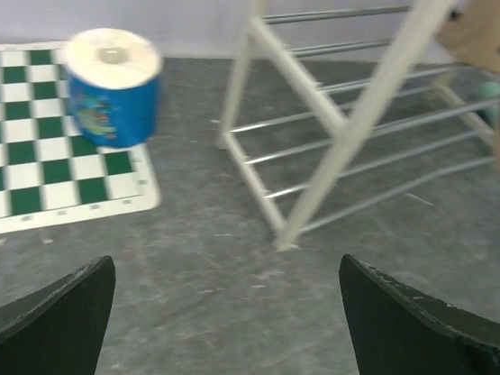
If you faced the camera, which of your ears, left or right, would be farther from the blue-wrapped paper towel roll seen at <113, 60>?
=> Left
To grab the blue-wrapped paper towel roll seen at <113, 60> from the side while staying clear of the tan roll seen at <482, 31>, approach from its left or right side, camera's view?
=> Left
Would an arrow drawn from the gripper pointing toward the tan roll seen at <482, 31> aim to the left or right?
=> Right
